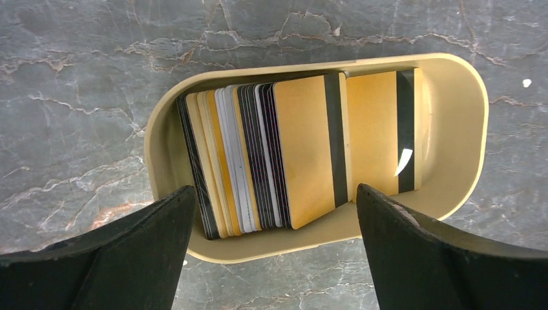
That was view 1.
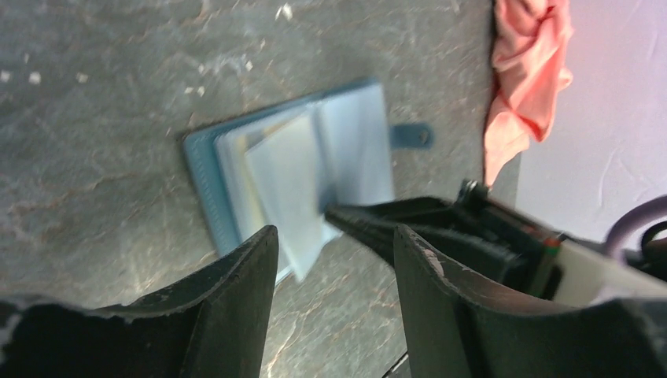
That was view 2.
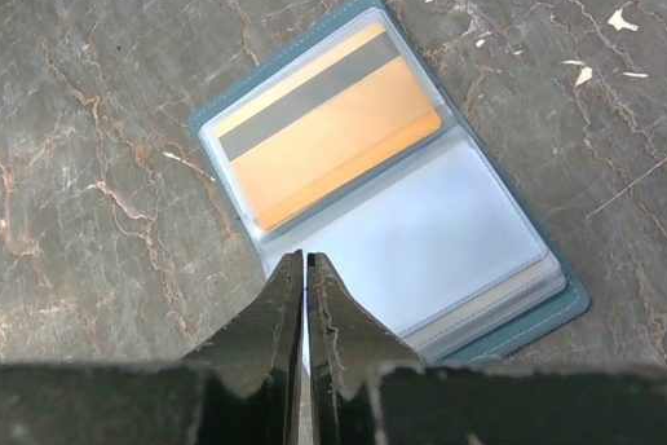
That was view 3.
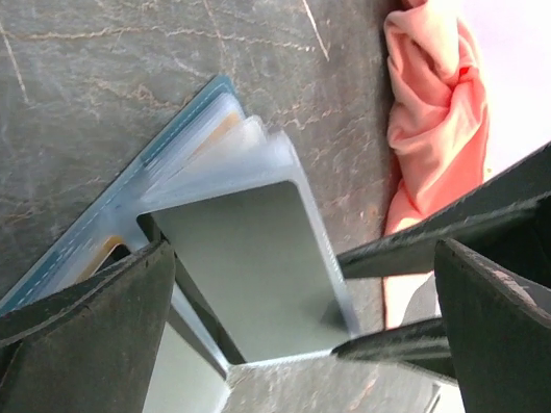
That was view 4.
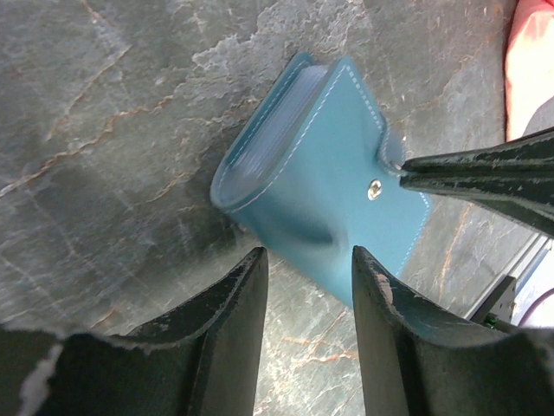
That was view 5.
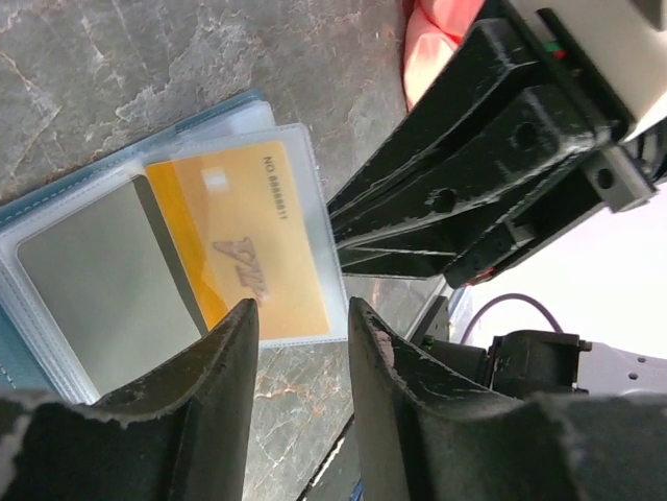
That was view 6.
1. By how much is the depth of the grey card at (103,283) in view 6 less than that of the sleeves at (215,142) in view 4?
1.0 in
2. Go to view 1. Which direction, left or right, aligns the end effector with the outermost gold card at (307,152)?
right
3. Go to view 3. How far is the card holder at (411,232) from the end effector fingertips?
2.8 in
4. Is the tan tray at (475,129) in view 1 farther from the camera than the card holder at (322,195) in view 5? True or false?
true
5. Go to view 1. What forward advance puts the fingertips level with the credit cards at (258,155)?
0.8 in
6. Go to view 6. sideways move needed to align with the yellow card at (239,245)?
0.9 in to the left
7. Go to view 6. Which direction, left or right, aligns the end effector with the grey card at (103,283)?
left
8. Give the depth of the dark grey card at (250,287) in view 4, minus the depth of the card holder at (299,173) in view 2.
-2.1 in
